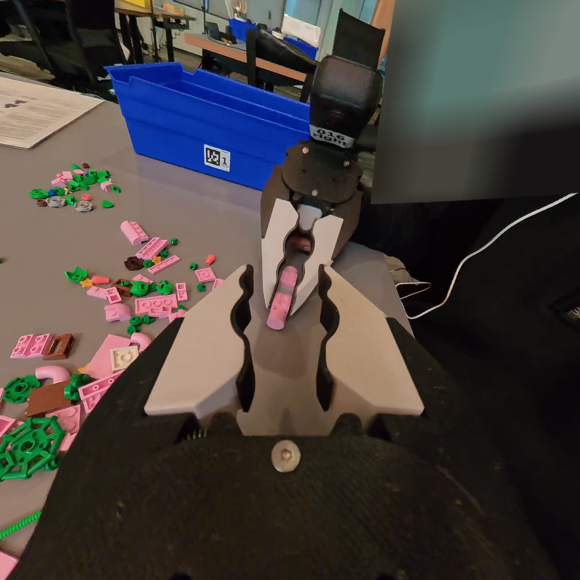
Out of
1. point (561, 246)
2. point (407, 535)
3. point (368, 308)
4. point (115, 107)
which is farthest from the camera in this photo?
point (115, 107)

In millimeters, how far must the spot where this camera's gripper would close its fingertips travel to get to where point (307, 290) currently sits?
75

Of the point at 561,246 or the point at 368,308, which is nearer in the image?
the point at 368,308

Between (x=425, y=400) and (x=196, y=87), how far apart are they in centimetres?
62.5

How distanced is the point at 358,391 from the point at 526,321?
0.710 feet

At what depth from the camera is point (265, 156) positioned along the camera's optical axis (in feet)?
1.181

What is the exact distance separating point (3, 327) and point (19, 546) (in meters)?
0.134

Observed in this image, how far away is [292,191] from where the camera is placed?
0.763 feet

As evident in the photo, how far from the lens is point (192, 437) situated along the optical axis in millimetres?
61

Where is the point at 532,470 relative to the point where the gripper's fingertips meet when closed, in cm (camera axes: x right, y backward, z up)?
(16.0, -0.8, -13.4)

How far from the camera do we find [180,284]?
0.222 meters

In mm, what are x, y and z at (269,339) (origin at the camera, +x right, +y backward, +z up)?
(-18, -218, -44)

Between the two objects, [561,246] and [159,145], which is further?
[159,145]

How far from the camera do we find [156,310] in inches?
8.03

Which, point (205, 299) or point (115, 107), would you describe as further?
point (115, 107)

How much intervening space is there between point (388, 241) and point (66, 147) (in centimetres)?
48.7

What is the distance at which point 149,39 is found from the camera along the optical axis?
388.9 centimetres

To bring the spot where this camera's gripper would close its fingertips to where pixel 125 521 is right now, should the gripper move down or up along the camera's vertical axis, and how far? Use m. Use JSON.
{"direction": "down", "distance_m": 0.054}

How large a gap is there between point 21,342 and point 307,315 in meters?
0.216

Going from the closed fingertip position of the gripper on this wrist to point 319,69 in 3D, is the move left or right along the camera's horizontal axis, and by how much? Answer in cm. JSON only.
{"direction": "right", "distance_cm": 1.8}

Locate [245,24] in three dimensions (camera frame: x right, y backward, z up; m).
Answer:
(-0.328, -1.779, 1.940)

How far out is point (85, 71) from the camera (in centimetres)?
149.7

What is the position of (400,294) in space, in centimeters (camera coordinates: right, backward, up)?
(16.1, -35.5, -0.7)

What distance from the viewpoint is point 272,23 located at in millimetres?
4821

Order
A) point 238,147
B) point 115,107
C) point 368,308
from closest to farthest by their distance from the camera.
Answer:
1. point 368,308
2. point 238,147
3. point 115,107

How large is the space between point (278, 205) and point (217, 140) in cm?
21.1

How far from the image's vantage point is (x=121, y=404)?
0.208 feet
